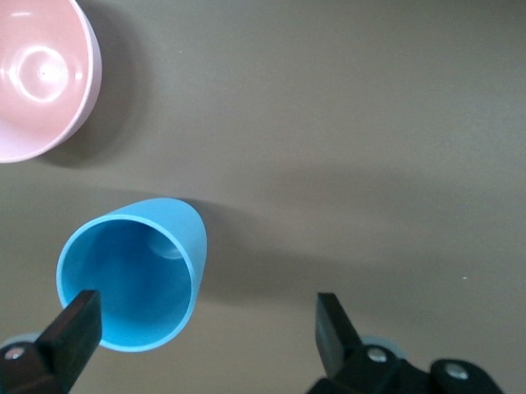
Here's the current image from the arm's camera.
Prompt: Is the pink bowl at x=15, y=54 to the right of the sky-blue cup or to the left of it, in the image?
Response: left

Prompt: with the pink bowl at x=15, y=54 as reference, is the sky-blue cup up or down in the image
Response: down

